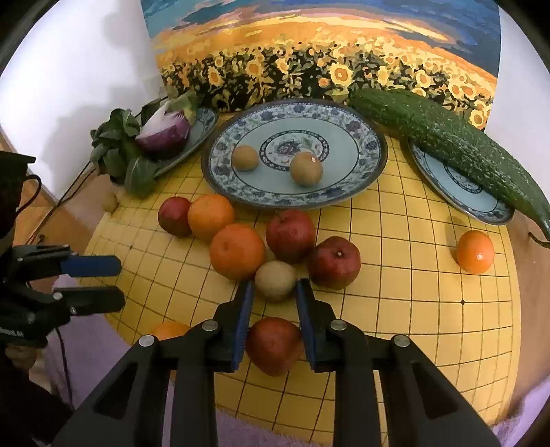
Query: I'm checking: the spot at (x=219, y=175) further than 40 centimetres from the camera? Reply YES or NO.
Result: NO
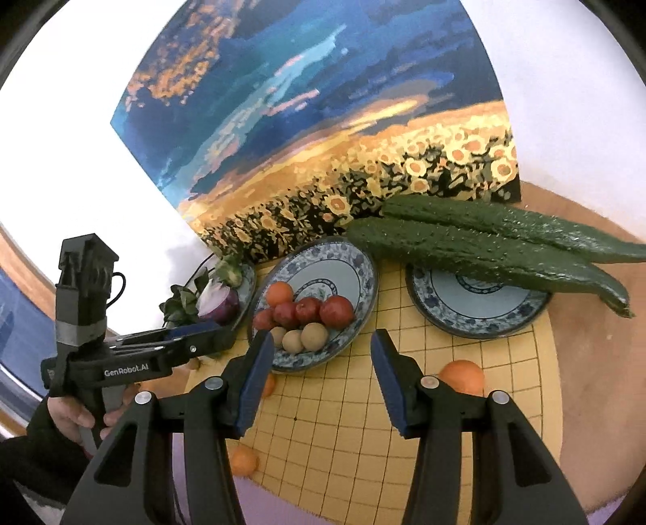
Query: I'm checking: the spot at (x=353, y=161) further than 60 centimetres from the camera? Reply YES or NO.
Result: NO
